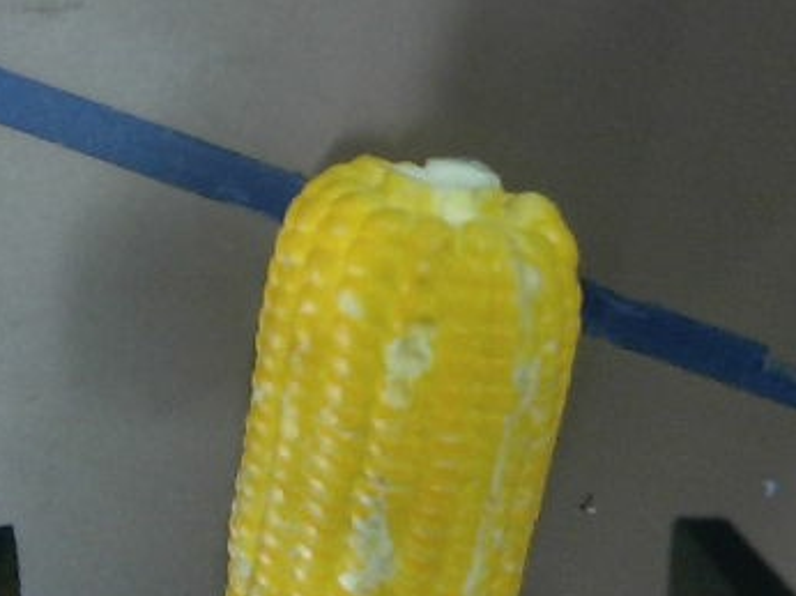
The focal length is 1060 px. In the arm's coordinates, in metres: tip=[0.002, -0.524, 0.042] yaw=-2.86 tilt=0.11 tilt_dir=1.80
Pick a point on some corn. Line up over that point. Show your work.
Corn: at (408, 438)
Spot straight below the gripper: (333, 535)
Error right in the image ≈ 0.010 m
Error up in the image ≈ 0.017 m
Image right, in the arm's axes = (cos(yaw), sin(yaw)) = (cos(-2.86), sin(-2.86)) = (-0.961, -0.278)
Image up, in the arm's axes = (-sin(yaw), cos(yaw)) = (0.278, -0.961)
Move = error right × image right + error up × image up = 0.010 × (-0.961, -0.278) + 0.017 × (0.278, -0.961) = (-0.005, -0.019) m
New position = tip + move = (0.002, -0.524) + (-0.005, -0.019) = (-0.003, -0.543) m
Distance to move = √((-0.005)² + (-0.019)²) = 0.01965 m
Lined up before moving (within 0.02 m)? 0.01965 < 0.02, so yes
